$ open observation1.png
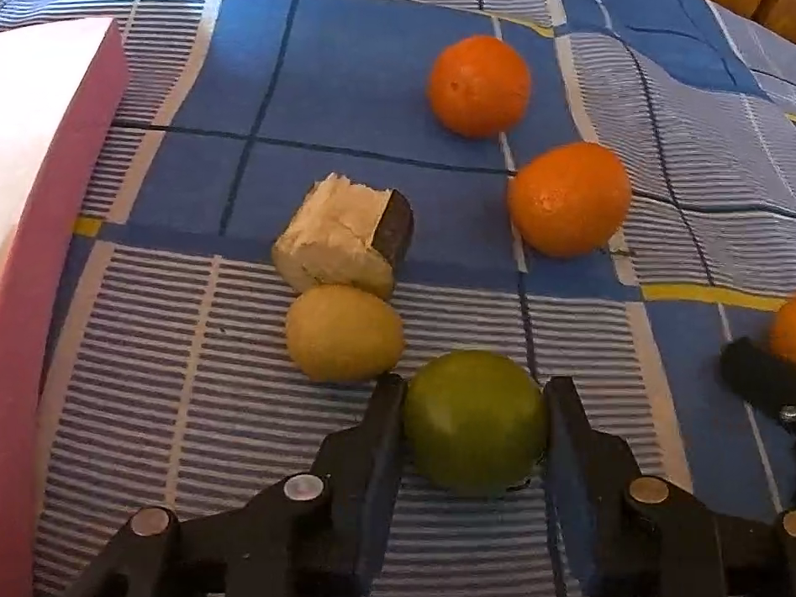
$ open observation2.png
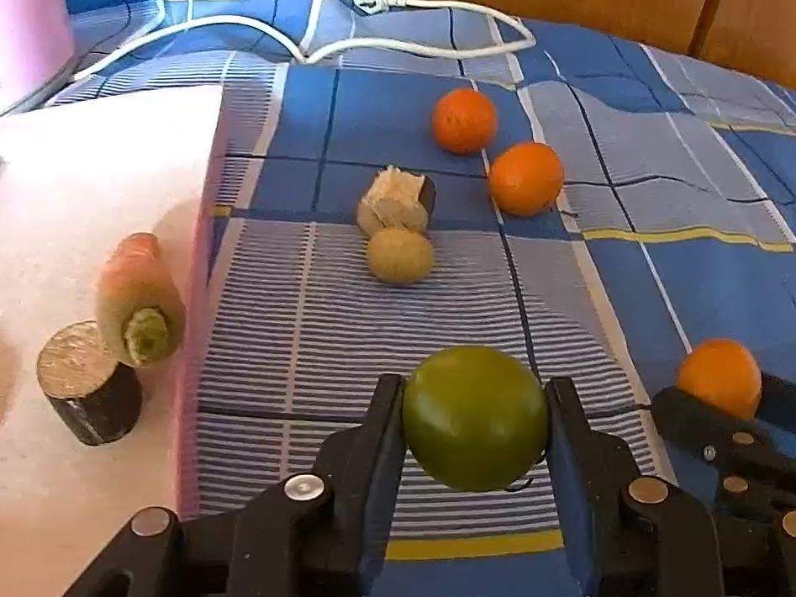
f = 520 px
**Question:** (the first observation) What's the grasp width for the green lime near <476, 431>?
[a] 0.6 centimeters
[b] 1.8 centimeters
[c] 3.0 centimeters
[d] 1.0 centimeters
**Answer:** [c]

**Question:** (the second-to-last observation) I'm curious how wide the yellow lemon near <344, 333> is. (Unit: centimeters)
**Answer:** 2.8 centimeters

